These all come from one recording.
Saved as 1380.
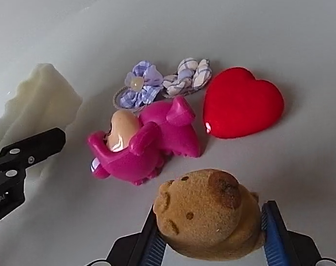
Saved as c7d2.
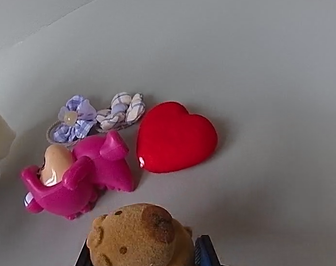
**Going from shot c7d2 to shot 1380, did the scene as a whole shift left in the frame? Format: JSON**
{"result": "no"}

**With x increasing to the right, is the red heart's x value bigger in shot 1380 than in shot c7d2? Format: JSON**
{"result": "yes"}

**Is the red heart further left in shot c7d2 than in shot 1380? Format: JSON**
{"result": "yes"}

